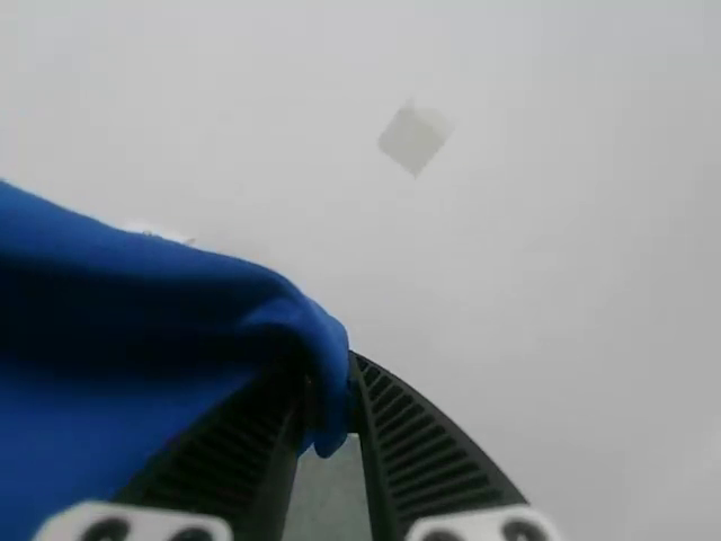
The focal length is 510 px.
Say how far the point at <2, 77> is from the point at <330, 371>. Use cm. Answer: approx. 60.5 cm
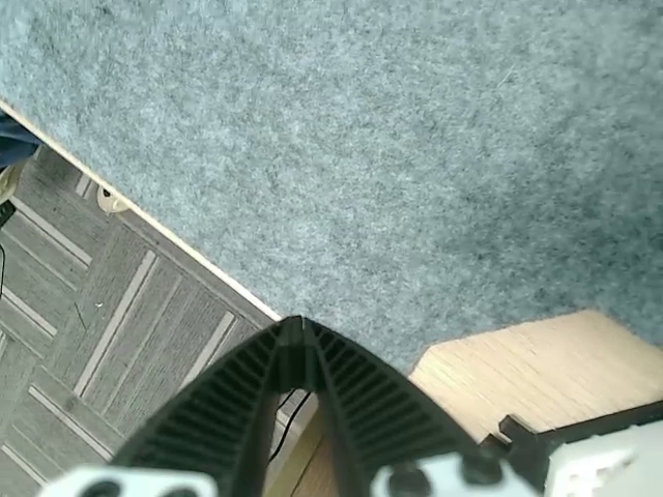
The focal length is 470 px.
Say how far the point at <539, 128> is from the point at <249, 350>. Use cm. Answer: approx. 15.3 cm
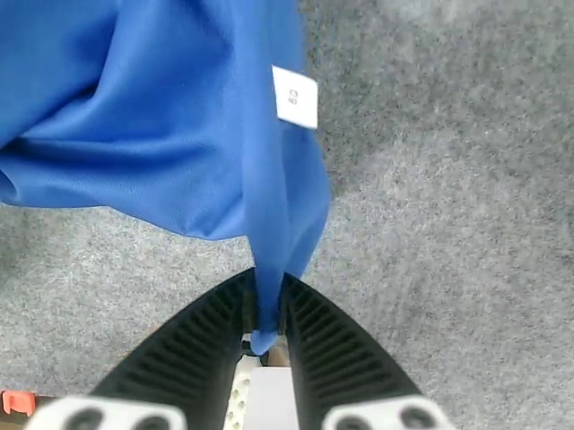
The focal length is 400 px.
Say how far the point at <40, 388> is from the point at <142, 200>. Use cm. Answer: approx. 15.2 cm
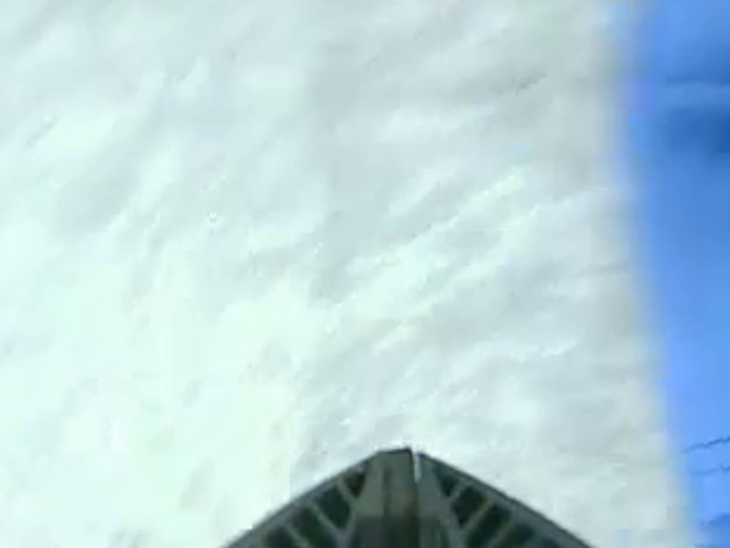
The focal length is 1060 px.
Say how far the point at <563, 431> is from the point at <20, 149>. Use cm. Answer: approx. 15.2 cm
